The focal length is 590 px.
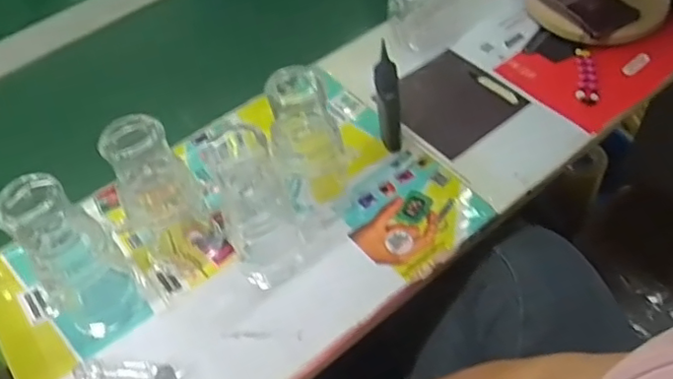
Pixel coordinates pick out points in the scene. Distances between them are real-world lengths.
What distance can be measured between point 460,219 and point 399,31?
11.06 inches

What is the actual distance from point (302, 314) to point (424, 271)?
132mm

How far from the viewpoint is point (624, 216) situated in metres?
1.133

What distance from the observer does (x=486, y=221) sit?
637mm

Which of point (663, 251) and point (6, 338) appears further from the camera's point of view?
point (663, 251)

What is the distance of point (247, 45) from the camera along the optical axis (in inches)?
37.25

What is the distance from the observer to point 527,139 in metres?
0.741

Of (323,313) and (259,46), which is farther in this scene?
(259,46)

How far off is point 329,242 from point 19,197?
298mm

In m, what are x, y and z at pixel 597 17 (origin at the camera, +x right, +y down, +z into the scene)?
(0.357, -0.236, 0.803)

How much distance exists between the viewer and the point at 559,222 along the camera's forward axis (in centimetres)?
117.1

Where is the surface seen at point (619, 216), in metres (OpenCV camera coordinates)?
(0.551, 0.052, 1.141)

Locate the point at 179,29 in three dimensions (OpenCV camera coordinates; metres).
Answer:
(-0.246, -0.252, 0.944)

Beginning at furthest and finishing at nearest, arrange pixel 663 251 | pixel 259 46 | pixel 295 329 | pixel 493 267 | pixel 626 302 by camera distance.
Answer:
pixel 626 302 > pixel 663 251 > pixel 259 46 > pixel 493 267 > pixel 295 329

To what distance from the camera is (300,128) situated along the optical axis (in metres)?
0.596

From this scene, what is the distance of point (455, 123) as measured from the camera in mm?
792

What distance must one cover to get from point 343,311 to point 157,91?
0.564m

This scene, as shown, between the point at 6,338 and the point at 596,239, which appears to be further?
the point at 596,239

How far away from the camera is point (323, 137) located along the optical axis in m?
0.585

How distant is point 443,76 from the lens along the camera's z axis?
78.8 centimetres

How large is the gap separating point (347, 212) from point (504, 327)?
0.682 ft

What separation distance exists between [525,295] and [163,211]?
37.5 centimetres

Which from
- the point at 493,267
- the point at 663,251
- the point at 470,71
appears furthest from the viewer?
the point at 663,251
